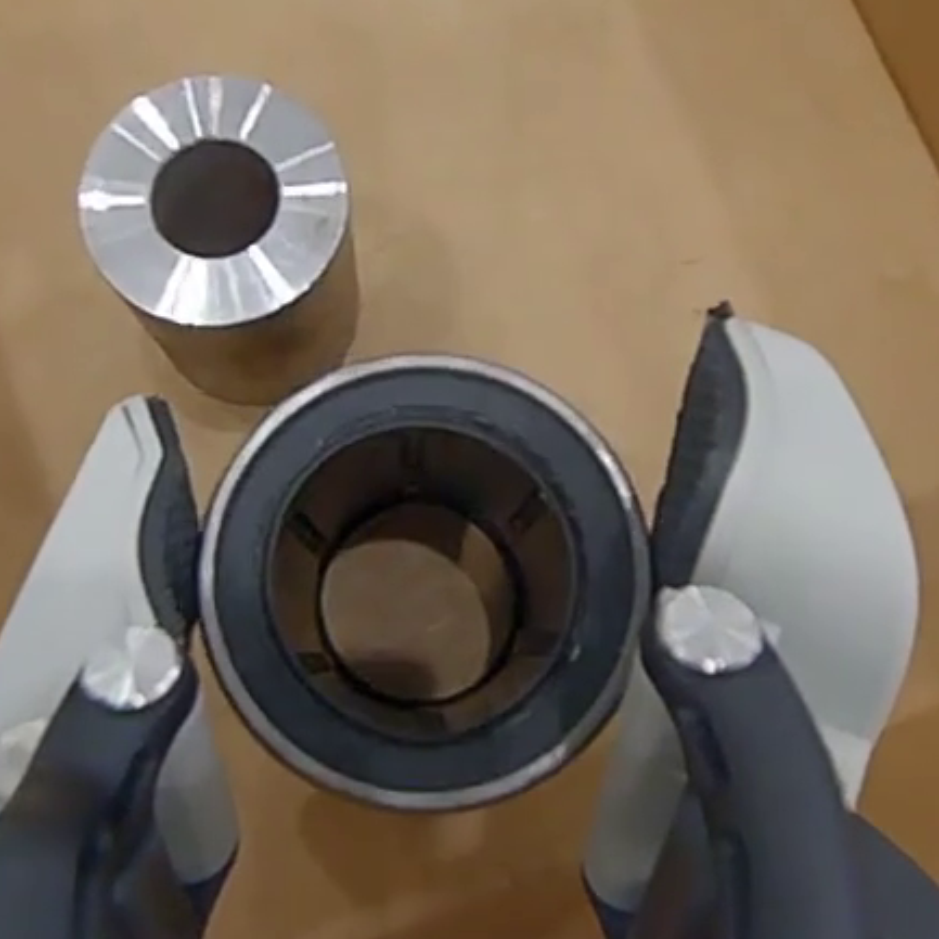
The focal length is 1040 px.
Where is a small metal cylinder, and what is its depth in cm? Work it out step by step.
Location: (217, 185)
Endpoints: (135, 311), (337, 150)
Apparent span = sqrt((337 - 135)^2 + (311 - 150)^2) = 258 px
Physical span: about 3.5 cm
Distance from the camera = focal length * physical span / apparent span = 1040 * 3.5 / 258 = 14.1 cm
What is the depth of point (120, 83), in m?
0.200
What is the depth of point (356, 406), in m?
0.118
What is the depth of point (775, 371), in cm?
10.8
